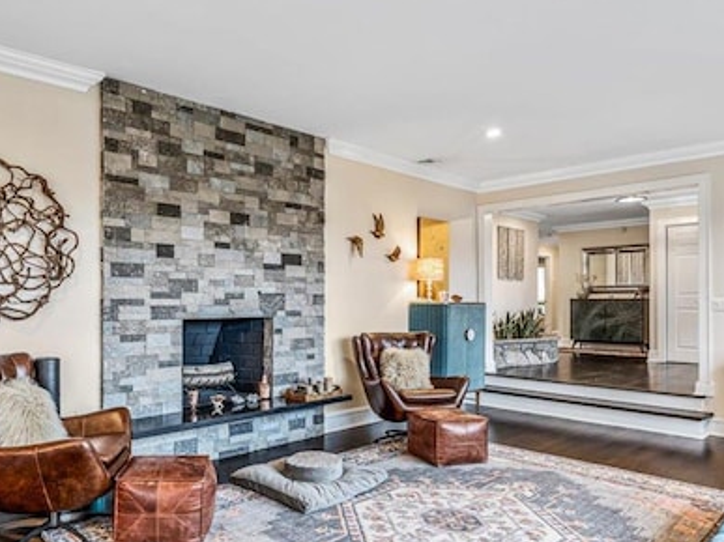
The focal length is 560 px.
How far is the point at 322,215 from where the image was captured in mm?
5332

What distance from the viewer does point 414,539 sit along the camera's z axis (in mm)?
2873

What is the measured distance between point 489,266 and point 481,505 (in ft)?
14.1

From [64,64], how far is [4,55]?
350mm

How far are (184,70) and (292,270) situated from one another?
6.40ft

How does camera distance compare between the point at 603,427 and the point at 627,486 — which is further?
the point at 603,427

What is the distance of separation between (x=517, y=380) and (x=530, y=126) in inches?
126

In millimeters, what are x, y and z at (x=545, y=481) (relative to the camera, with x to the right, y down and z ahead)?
(1232, 1453, 3937)

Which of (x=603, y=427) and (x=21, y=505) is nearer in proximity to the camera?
(x=21, y=505)

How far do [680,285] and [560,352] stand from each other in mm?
2520

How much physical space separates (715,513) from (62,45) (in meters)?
4.75

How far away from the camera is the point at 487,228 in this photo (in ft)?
24.4

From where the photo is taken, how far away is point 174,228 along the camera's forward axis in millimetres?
4102

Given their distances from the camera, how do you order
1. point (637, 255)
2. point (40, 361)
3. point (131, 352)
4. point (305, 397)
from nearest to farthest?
point (40, 361)
point (131, 352)
point (305, 397)
point (637, 255)

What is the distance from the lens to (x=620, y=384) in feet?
22.0

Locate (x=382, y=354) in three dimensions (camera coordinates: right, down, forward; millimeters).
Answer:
(167, 782, 5200)

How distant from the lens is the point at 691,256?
9326 millimetres

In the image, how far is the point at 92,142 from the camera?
369cm

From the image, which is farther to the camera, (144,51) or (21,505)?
(144,51)

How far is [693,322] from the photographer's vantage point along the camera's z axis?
30.5 feet

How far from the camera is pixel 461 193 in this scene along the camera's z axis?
23.7 feet

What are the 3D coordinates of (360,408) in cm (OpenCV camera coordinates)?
(-4, 140, 560)

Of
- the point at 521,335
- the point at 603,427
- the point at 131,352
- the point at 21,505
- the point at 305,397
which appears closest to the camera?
the point at 21,505
